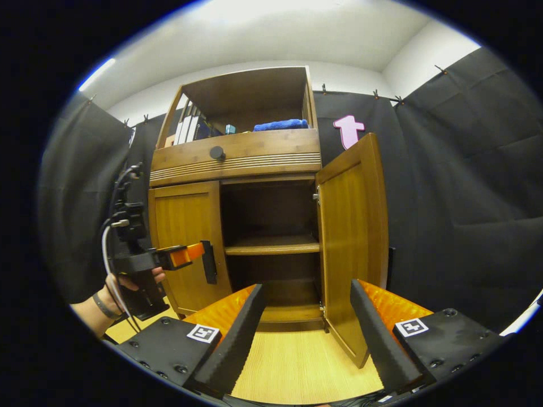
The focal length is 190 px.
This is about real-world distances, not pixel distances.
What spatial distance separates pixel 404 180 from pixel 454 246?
22.3 cm

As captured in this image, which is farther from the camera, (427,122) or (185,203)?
(427,122)

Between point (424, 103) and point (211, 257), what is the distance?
58.9 centimetres

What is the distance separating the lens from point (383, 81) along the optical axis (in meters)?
0.402

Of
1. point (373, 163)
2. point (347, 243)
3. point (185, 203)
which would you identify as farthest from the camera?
point (185, 203)

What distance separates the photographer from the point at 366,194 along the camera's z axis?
0.236ft

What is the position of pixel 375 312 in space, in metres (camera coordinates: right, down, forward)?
(0.033, 0.043, 0.043)

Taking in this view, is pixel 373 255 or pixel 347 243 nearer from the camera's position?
pixel 373 255

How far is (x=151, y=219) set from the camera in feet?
0.546

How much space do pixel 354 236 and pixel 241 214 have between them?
23.2 cm

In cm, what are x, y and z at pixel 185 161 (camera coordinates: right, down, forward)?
(-9.0, -4.8, 16.7)

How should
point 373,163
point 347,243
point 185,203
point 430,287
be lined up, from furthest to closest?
point 430,287, point 185,203, point 347,243, point 373,163

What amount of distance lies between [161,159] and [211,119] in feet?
0.690

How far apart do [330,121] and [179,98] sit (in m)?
0.305

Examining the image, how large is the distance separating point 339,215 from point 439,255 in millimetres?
389

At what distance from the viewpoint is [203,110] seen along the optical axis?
299 millimetres

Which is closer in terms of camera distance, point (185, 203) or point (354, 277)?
point (354, 277)

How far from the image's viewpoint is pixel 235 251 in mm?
171

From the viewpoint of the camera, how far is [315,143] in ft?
0.545

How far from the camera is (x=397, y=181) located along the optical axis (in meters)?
0.345

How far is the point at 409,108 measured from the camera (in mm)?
334

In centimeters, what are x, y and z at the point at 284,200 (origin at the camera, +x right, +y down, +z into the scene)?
(2.2, -0.5, 29.9)

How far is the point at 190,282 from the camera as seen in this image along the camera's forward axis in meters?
0.166
